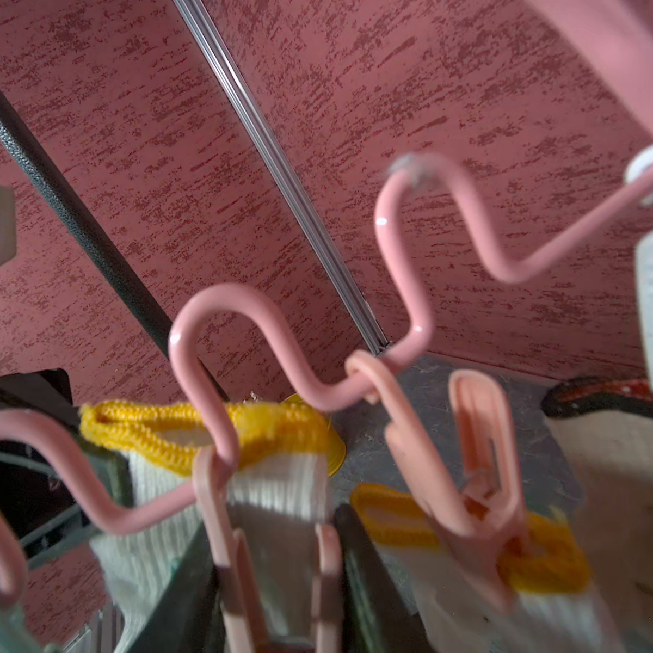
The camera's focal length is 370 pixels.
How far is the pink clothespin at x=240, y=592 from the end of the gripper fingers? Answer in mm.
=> 22 mm
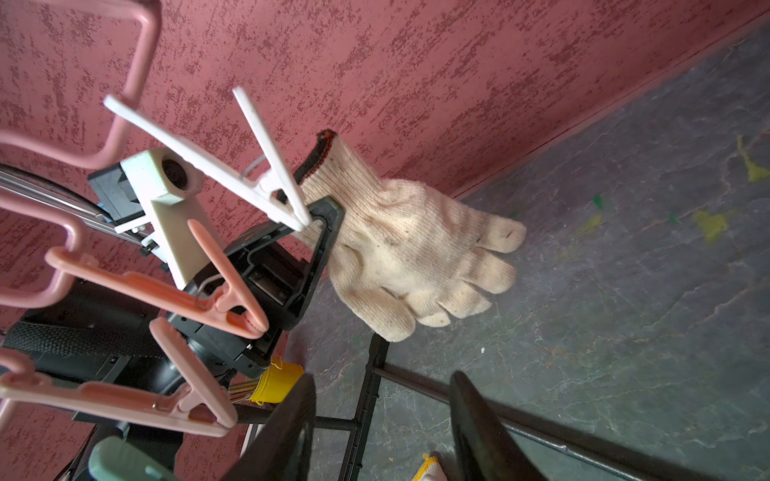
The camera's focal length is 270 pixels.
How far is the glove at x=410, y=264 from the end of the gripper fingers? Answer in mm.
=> 105 mm
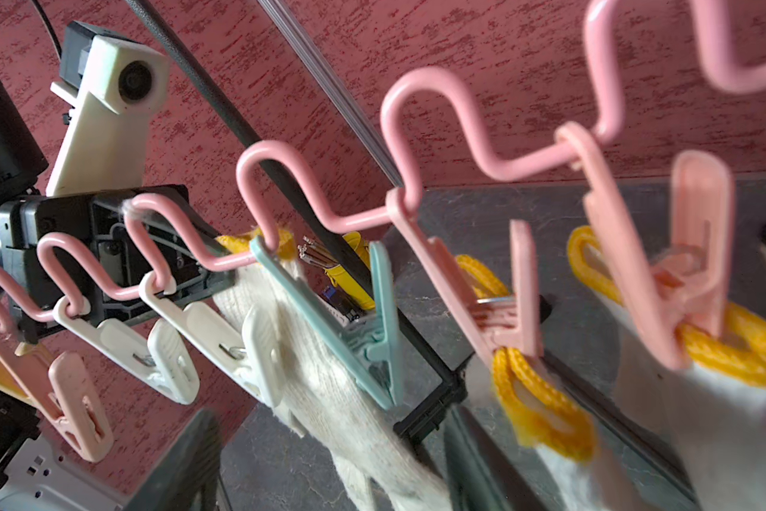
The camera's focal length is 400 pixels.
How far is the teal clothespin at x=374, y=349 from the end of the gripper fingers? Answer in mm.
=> 45 mm
